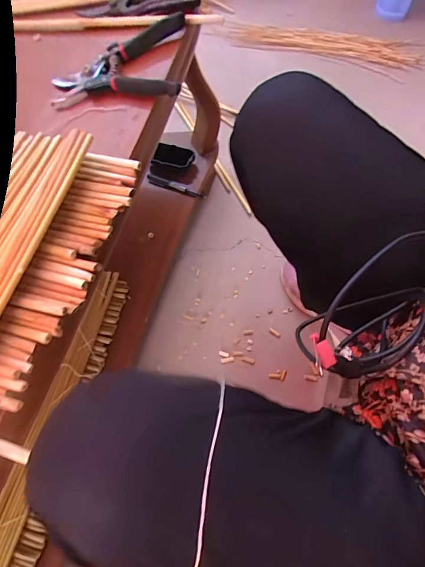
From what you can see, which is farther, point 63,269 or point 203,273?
point 203,273

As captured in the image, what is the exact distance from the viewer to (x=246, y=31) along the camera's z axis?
1.120 metres

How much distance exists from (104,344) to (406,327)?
47.3 centimetres

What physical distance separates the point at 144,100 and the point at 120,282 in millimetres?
329

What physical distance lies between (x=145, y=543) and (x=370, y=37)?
4.187ft

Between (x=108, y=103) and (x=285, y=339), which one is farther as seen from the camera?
(x=285, y=339)

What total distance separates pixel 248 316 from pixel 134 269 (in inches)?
9.47

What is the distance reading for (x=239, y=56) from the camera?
113.1cm

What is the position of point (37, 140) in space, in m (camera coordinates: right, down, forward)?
(-0.197, -0.161, 0.411)

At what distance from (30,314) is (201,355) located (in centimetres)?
40.9

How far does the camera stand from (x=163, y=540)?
17.7 centimetres

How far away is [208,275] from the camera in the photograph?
0.770 meters

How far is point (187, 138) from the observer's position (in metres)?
0.831

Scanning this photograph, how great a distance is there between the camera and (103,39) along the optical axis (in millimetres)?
563

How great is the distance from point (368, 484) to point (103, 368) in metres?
0.460

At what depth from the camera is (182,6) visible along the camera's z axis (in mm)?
515

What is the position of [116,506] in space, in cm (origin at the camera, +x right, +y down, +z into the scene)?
(-4.7, 10.9, 17.9)

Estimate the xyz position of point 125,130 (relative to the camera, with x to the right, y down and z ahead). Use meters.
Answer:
(-0.105, -0.184, 0.439)

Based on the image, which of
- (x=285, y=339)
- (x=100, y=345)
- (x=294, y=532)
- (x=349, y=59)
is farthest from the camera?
(x=349, y=59)

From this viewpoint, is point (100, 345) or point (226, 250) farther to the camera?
point (226, 250)

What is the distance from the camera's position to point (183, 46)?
1.728 feet

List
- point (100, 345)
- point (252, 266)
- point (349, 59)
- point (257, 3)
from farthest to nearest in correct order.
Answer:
point (257, 3) → point (349, 59) → point (252, 266) → point (100, 345)

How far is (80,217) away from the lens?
0.376m
